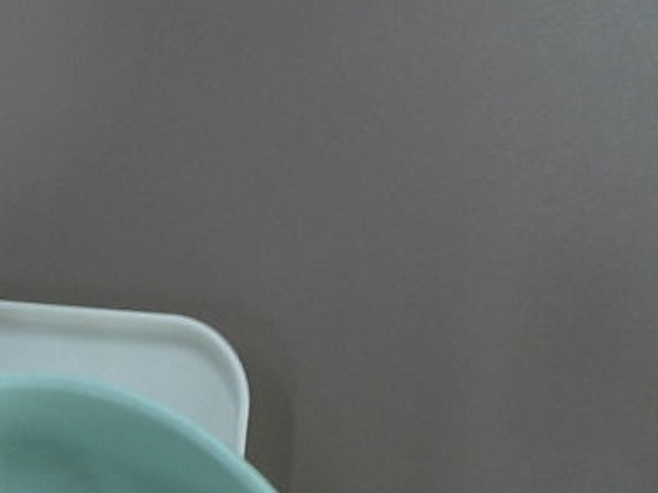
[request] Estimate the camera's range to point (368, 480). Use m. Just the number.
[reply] 0.300
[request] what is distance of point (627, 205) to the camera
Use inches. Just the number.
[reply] 12.3
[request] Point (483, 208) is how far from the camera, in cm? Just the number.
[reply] 31.6
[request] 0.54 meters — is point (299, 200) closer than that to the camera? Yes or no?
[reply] yes
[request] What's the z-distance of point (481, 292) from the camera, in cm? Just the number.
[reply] 30.9
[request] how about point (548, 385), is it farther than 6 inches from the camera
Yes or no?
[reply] yes
